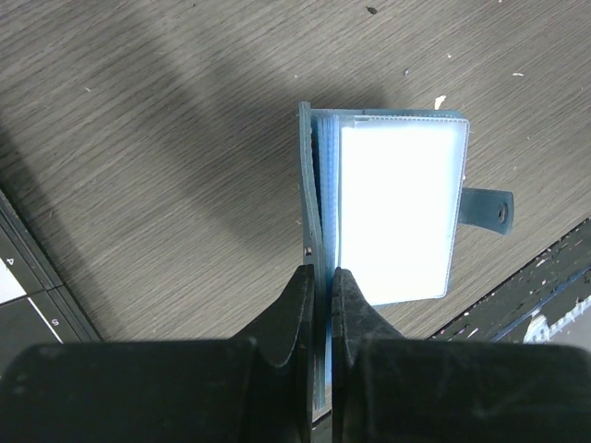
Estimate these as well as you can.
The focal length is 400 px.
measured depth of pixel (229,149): 215mm
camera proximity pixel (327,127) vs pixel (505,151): pixel (327,127)
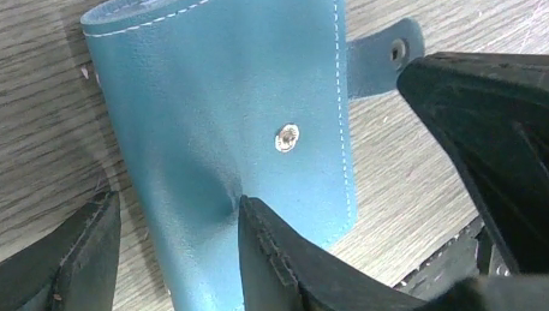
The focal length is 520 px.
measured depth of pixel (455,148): 153mm
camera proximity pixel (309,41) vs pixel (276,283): pixel (276,283)
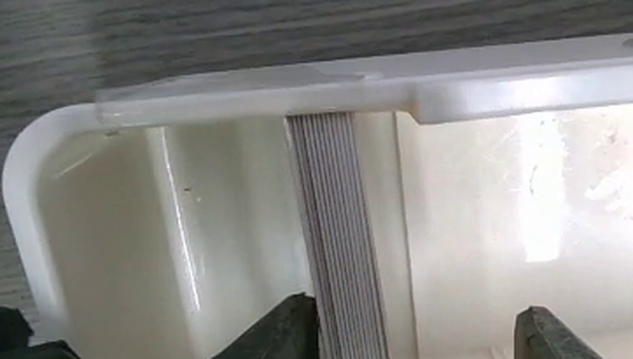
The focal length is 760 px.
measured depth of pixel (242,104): 123mm
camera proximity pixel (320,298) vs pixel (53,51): pixel (320,298)
